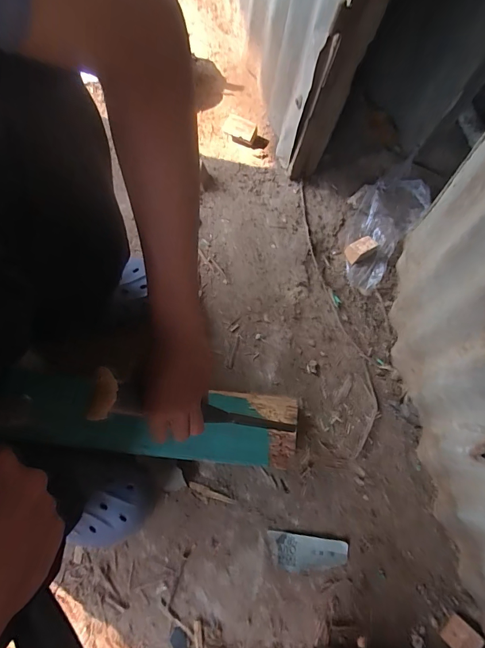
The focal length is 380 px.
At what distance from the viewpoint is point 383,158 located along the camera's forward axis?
692mm

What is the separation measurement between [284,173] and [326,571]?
629 millimetres

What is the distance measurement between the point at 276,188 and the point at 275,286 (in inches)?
7.57

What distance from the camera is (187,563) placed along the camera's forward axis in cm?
51.3

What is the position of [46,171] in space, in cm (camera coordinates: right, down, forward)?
(-17.4, -13.6, 33.5)

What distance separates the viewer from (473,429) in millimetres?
440

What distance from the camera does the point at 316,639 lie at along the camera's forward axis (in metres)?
0.48

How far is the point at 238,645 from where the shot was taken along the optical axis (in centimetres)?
48.2

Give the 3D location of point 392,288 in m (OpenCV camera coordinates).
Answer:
(0.259, -0.061, 0.652)

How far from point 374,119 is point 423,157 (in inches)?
4.66

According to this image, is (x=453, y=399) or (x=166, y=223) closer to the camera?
(x=166, y=223)

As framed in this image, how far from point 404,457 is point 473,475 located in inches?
4.91

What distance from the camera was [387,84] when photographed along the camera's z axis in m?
0.69

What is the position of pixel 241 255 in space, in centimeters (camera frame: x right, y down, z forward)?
(-0.2, -11.5, 63.6)

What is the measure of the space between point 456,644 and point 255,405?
0.38 meters

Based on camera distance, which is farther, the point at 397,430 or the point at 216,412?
the point at 397,430

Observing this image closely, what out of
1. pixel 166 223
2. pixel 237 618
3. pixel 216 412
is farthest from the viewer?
pixel 237 618

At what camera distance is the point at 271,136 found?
71.2 cm

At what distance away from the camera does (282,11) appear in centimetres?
55.4

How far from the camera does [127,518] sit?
474mm

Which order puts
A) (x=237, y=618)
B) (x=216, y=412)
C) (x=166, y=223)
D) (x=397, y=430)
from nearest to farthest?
1. (x=166, y=223)
2. (x=216, y=412)
3. (x=237, y=618)
4. (x=397, y=430)

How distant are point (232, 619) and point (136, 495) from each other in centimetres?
20.5

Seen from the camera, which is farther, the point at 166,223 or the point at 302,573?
the point at 302,573
